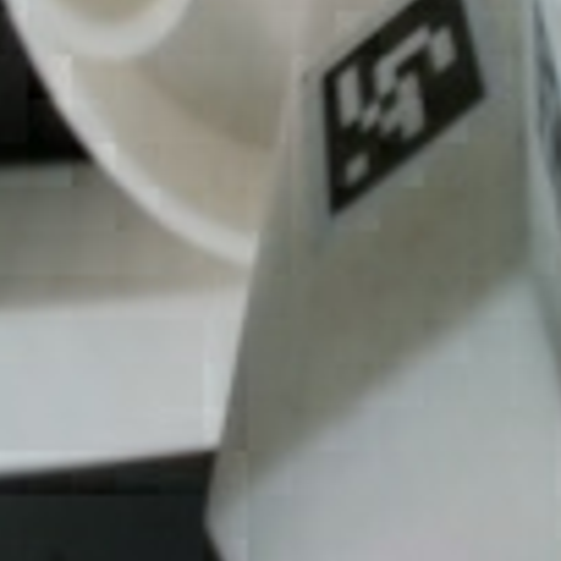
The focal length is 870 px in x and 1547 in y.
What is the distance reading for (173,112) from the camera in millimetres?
162

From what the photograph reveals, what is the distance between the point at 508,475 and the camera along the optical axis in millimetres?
88

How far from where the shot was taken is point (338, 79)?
0.114 meters

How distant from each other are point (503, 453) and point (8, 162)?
0.127 meters

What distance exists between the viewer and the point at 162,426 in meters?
0.166

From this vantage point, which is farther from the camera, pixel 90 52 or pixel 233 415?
pixel 90 52

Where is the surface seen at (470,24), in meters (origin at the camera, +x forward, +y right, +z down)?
(0.104, 0.023, -0.018)

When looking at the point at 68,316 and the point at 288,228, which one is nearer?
the point at 288,228

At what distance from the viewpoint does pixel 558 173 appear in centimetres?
10.2

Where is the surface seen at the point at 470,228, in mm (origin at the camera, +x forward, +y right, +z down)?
(87, 19, -3)

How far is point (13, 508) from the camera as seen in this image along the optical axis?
8.35 inches

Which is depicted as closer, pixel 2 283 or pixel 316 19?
pixel 316 19

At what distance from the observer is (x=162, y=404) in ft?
0.541

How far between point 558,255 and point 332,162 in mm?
28

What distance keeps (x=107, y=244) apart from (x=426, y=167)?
8.6cm

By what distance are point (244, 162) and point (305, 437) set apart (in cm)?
8.3

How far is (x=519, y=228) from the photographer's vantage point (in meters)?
0.083

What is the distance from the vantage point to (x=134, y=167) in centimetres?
14.9

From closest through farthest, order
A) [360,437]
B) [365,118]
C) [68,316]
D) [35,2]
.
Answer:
[360,437] < [365,118] < [35,2] < [68,316]

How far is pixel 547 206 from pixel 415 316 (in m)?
0.018

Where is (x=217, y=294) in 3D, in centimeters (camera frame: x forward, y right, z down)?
(15.8, -1.1, 0.1)

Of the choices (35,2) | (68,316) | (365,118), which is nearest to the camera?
(365,118)
